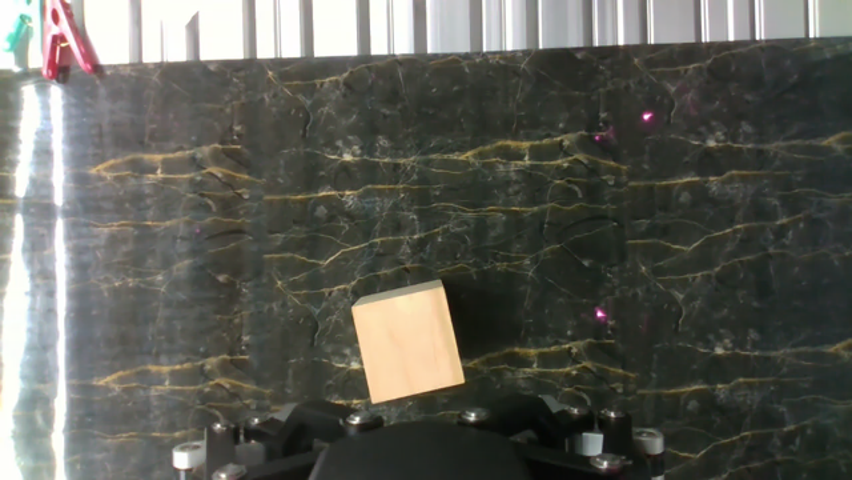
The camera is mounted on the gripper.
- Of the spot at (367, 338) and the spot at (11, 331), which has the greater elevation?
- The spot at (367, 338).
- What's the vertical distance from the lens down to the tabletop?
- 0.418 m.
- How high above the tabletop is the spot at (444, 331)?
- 0.059 m.
